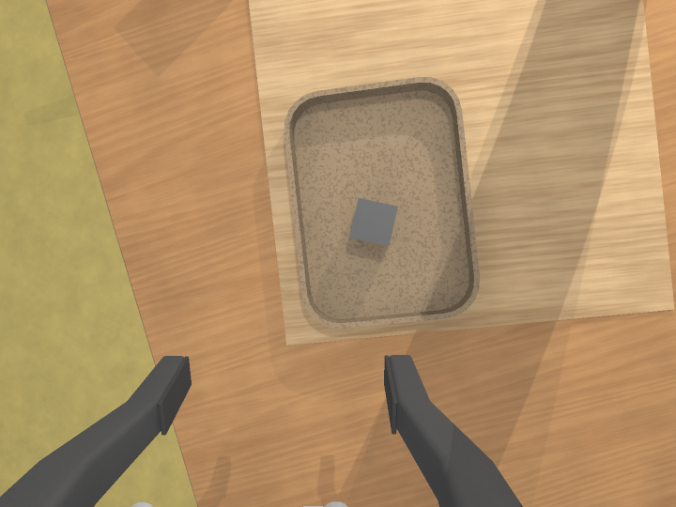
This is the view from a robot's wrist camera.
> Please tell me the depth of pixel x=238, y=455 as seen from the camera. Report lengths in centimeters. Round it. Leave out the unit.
45
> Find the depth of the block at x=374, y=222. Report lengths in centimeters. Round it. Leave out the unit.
40
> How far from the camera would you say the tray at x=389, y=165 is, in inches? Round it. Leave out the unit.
17
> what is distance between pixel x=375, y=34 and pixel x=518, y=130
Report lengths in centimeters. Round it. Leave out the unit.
15
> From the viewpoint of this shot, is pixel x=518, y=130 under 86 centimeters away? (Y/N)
Y
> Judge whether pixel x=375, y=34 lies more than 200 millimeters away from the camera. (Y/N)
Y
